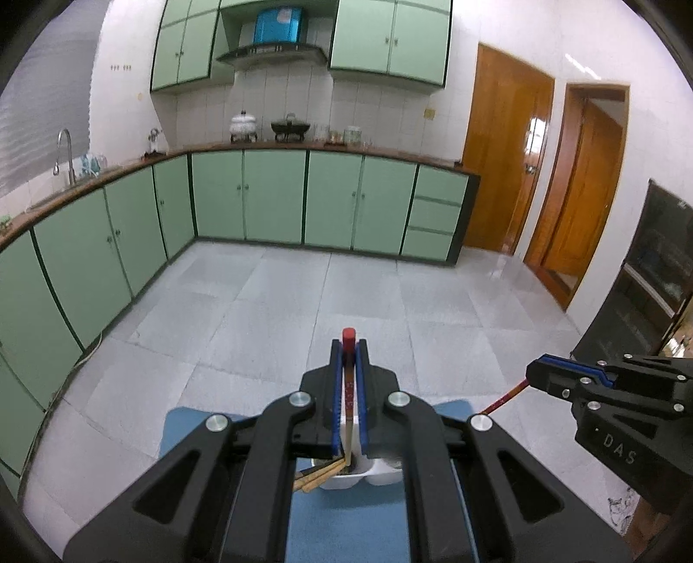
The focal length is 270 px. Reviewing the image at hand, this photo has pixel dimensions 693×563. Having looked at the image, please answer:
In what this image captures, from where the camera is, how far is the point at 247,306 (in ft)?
4.574

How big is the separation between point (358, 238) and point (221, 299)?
41.16 inches

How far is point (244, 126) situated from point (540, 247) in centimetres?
300.4

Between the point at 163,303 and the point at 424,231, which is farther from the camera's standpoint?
the point at 424,231

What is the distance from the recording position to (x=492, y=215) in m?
2.280

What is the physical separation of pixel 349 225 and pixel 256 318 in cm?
94.3

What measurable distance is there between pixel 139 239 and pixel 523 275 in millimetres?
3098

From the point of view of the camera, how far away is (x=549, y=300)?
1.820 m

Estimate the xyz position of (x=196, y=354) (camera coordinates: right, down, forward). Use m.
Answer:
(-0.706, 0.327, 1.068)

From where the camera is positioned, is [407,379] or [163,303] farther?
[163,303]

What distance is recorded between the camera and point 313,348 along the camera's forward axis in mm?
1213

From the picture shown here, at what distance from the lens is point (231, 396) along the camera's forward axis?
0.928 metres

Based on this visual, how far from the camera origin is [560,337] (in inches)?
55.60

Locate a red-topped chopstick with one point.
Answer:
(348, 390)

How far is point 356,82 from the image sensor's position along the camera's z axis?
1.711 metres

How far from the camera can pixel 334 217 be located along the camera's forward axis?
6.043ft

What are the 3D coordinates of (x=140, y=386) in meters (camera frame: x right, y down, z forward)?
(-0.915, 0.451, 0.837)

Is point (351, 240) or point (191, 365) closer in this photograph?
point (191, 365)
